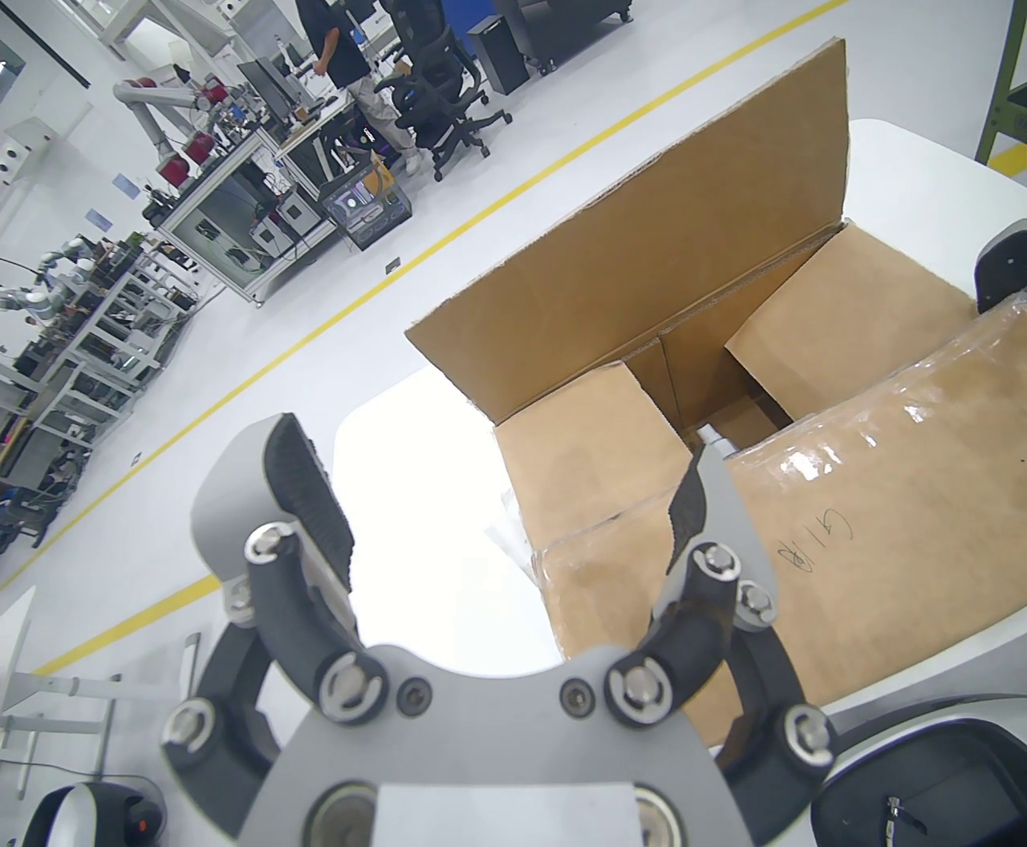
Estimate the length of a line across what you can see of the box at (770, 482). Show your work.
Actual span ≈ 27.8 cm
Edge pixels: (621, 182), (870, 682)
Apparent span = √((870 − 621)² + (682 − 182)²) = 559 px
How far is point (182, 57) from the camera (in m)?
4.26
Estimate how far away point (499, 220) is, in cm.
208.9
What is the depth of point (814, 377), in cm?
26.1
